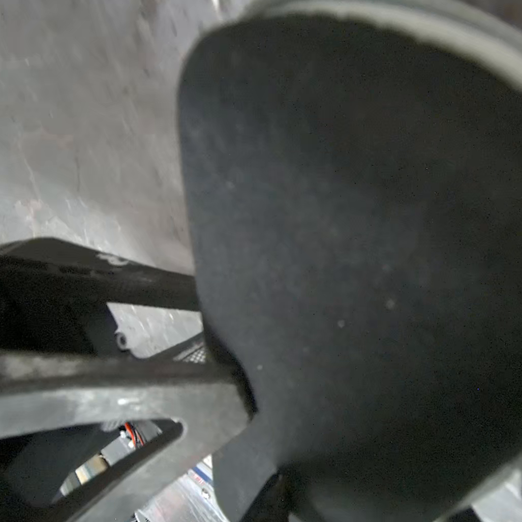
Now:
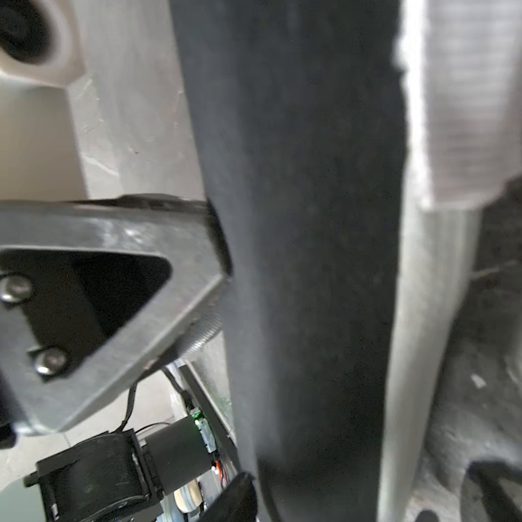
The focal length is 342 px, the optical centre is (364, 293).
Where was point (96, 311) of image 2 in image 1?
moved
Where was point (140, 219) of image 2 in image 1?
moved
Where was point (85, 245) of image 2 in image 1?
moved
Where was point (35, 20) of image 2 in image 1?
out of view
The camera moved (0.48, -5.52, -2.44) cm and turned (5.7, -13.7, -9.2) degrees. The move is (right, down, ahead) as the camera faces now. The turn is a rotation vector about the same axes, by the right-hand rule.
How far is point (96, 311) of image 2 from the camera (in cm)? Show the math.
In image 1: it moved, so can't triangulate
Depth ≈ 11.1 cm
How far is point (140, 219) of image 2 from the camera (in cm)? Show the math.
In image 1: it moved, so can't triangulate
Depth ≈ 8.8 cm
